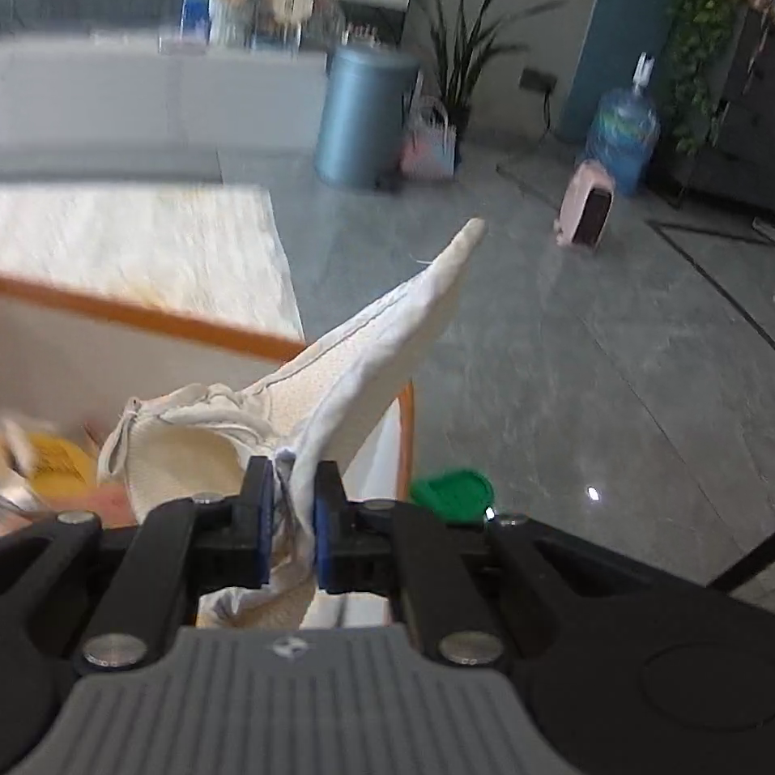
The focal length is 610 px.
Does the soft white cloth at (180, 444) or the blue-grey bin sit farther from the camera?
Answer:
blue-grey bin
Let's figure out how wide the blue-grey bin is. (in millimetres) Roughly is fine.
Answer:
225
Calculate the distance from the blue-grey bin at (369, 93) to the soft white cloth at (180, 444). (in millimetres) Roughly is fine.
Answer:
1541
